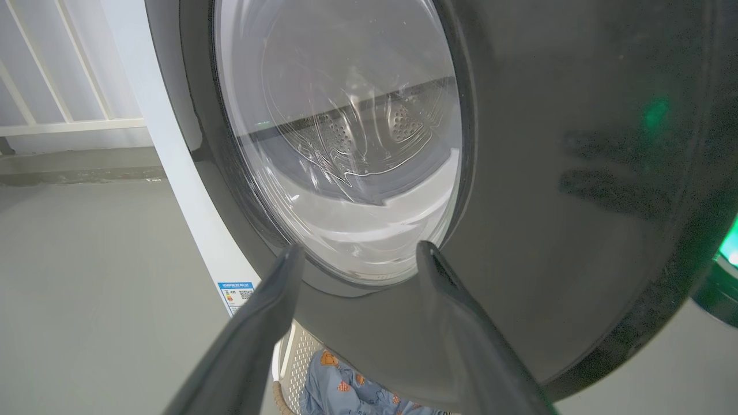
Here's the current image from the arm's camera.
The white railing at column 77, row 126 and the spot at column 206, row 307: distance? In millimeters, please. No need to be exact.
1198 mm.
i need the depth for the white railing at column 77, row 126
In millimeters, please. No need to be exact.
1178 mm.
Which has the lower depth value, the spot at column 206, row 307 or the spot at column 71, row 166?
The spot at column 206, row 307.
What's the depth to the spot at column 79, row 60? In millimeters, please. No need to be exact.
1027 mm.
